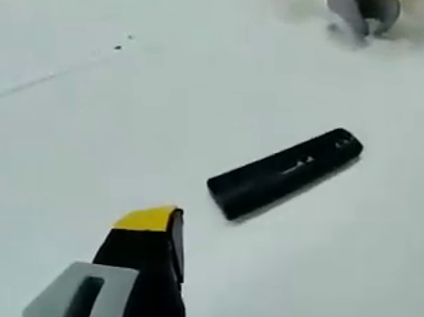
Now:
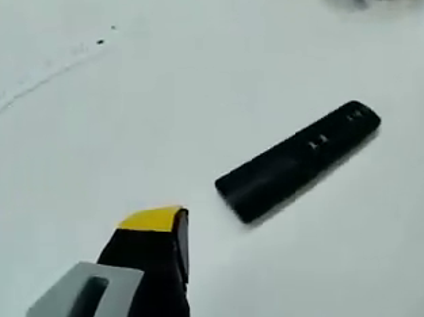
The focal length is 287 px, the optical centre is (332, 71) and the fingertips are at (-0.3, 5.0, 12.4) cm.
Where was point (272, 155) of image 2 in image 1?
[259, 166]
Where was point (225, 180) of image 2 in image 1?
[216, 181]
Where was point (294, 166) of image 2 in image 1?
[278, 179]
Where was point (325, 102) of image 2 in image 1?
[315, 127]
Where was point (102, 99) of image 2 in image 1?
[112, 99]
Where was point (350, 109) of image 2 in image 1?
[337, 136]
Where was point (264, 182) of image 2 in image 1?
[251, 188]
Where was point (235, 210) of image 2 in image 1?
[223, 209]
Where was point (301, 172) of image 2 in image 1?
[284, 184]
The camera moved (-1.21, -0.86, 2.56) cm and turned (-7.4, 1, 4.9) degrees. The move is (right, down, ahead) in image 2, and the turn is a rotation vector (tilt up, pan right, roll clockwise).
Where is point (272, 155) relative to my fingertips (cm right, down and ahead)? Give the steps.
In image 1: (259, 166)
Lens distortion: too large to triangulate
Depth ≈ 20.1 cm
Right of the camera ≈ -4.3 cm
Down from the camera ≈ 6.1 cm
Offset = (right, down, depth) - fingertips = (-4.3, 6.1, 20.1) - (-0.3, 5.0, 12.4) = (-4.0, 1.1, 7.7) cm
Is that point where the fingertips would close? no
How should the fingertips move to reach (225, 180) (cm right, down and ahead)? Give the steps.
In image 1: (216, 181)
Lens distortion: too large to triangulate
Depth ≈ 17.5 cm
Right of the camera ≈ -7.2 cm
Down from the camera ≈ 7.4 cm
Offset = (right, down, depth) - fingertips = (-7.2, 7.4, 17.5) - (-0.3, 5.0, 12.4) = (-6.9, 2.4, 5.1) cm
Is that point where the fingertips would close? no
